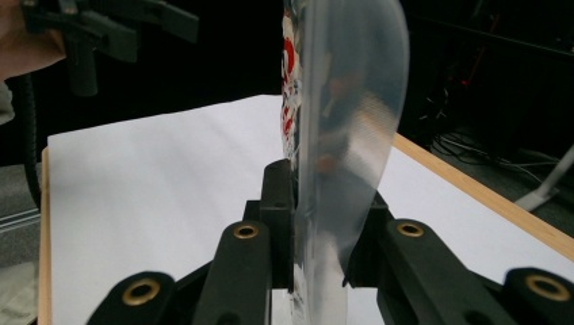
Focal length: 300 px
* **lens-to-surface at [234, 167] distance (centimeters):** 43.9
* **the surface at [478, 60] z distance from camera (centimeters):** 161.5
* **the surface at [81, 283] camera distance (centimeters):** 27.9
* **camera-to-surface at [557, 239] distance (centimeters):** 38.8
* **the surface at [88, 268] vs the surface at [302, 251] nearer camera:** surface at [302, 251]
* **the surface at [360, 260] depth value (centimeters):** 8.1
